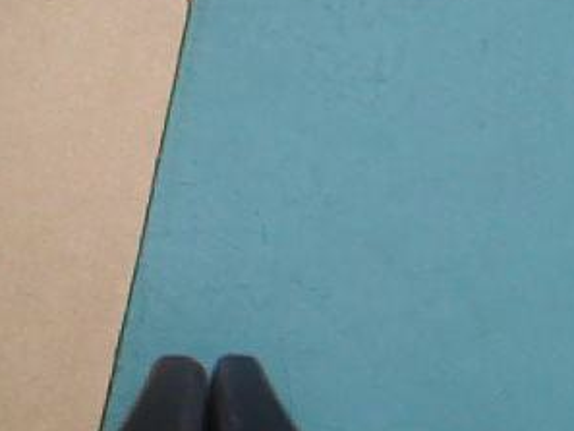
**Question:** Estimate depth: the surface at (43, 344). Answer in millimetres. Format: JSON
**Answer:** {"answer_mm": 333}

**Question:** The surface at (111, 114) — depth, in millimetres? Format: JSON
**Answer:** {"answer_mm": 352}

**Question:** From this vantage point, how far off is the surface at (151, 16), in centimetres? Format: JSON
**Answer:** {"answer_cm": 36.1}

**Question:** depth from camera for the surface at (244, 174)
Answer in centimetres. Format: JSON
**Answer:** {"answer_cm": 35.3}

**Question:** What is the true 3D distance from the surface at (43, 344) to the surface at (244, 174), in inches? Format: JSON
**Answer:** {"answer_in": 3.7}

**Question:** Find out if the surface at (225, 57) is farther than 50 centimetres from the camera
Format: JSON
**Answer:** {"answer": false}

